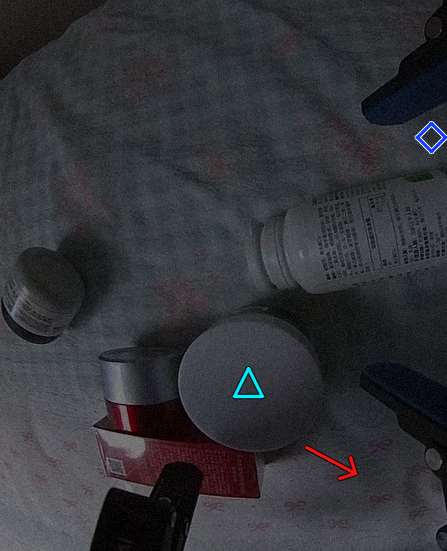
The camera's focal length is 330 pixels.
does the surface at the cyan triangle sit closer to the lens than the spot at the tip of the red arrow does yes
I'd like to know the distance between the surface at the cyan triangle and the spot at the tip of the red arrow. roughly 4.7 inches
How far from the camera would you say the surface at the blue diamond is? roughly 6.0 inches
